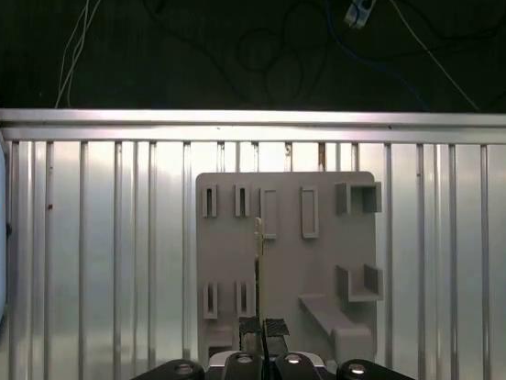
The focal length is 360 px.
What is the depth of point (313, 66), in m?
1.28
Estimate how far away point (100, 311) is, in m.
0.42
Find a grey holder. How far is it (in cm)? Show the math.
Position in the image: (322, 273)
Edges: (197, 269), (375, 267)
Apparent size = √((375 - 197)² + (269 - 267)²) = 178 px
Physical size ≈ 19.9 cm
Depth = focal length · physical size / apparent size = 360 · 19.9 / 178 = 40.2 cm
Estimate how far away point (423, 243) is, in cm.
43.2
